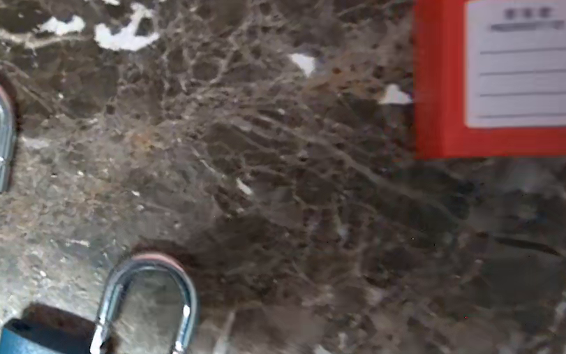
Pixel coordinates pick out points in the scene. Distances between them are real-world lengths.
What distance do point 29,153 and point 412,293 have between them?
0.129 metres

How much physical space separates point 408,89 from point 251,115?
0.046 metres

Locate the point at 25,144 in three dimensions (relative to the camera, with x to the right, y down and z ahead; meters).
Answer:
(-0.086, -0.011, 0.143)

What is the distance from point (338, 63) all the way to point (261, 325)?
0.080m

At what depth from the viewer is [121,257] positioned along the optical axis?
5.84 inches

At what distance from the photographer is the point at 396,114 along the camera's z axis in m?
0.160

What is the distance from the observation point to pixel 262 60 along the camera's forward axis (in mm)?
154

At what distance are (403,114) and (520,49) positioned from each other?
3.1 centimetres

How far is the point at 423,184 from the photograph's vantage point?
161mm

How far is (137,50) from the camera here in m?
0.148

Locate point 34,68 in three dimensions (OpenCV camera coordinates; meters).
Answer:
(-0.083, -0.035, 0.143)

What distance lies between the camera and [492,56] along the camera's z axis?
0.142 meters

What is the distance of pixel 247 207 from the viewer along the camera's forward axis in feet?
0.504

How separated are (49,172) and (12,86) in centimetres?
3.1

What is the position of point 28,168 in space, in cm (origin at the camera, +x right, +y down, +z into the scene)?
(-8.6, -0.3, 14.3)

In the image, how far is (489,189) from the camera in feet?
0.537

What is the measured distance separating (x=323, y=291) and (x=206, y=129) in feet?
0.196

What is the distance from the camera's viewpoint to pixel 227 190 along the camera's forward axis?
15.3cm
